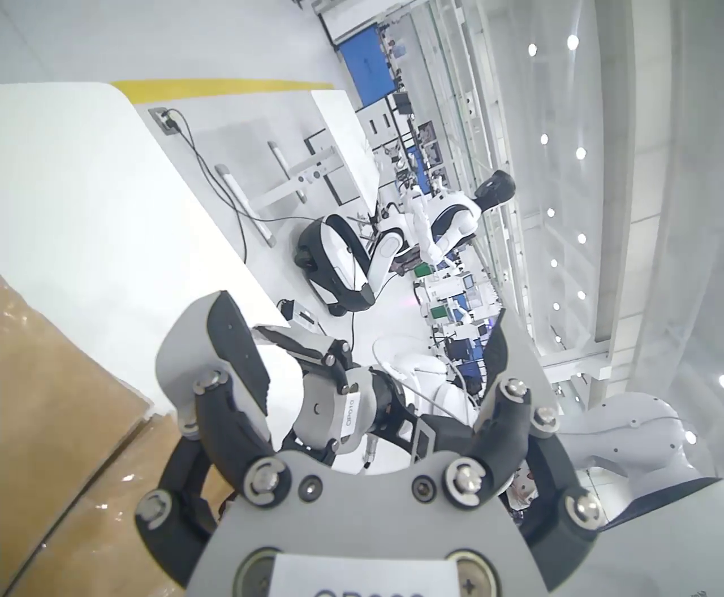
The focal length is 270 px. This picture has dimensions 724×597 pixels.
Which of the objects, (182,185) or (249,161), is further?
(249,161)

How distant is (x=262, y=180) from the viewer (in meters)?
1.75

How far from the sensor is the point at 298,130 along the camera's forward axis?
2541 mm

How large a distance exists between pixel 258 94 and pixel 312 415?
2.62 m

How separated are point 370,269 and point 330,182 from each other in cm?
137.2

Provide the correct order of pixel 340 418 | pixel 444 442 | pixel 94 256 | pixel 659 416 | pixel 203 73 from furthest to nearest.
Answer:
pixel 203 73 > pixel 659 416 > pixel 94 256 > pixel 340 418 > pixel 444 442

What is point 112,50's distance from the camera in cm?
99.1

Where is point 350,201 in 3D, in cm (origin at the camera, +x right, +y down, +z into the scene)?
(-20.5, -108.1, 298.7)

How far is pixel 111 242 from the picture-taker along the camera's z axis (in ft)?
1.02

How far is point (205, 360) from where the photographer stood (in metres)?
0.08

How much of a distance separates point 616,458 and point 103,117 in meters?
0.87

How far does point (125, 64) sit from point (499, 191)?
6.484ft

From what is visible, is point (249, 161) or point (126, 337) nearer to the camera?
point (126, 337)

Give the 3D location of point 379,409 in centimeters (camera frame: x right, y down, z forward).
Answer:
(1.0, 10.4, 25.3)

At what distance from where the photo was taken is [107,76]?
0.95 metres

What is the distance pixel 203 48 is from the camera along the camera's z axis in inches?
61.68

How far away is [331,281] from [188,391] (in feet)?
5.74

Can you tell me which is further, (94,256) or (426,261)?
(426,261)

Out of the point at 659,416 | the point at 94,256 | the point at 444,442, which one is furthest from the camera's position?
the point at 659,416

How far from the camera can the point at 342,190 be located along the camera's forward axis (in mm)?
2912

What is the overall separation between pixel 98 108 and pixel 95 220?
0.542ft

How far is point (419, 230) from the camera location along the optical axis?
58.75 inches

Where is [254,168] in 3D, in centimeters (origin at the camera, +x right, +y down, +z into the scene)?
(-74.2, -84.9, 171.9)
